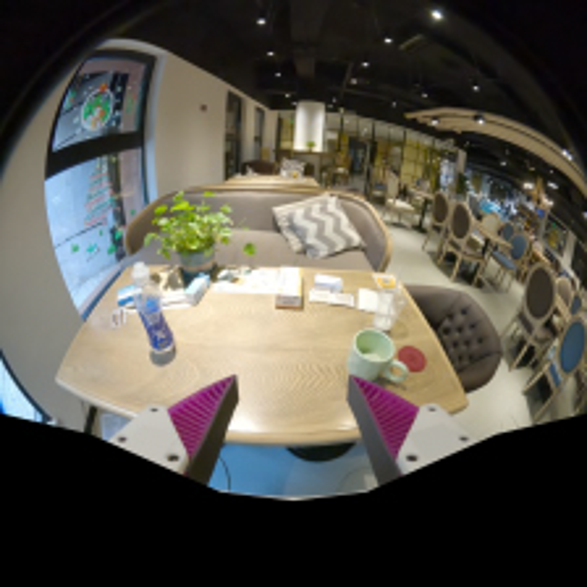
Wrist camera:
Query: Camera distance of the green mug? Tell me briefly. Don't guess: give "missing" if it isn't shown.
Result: Close to 0.54 meters.
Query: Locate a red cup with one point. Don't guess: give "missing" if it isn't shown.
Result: missing
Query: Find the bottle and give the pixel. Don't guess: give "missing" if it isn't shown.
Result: [155, 328]
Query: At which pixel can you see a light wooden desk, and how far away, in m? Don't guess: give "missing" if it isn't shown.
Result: [250, 368], 0.50 meters
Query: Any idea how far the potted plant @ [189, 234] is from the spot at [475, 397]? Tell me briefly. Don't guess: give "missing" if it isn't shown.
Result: I get 1.95 meters.
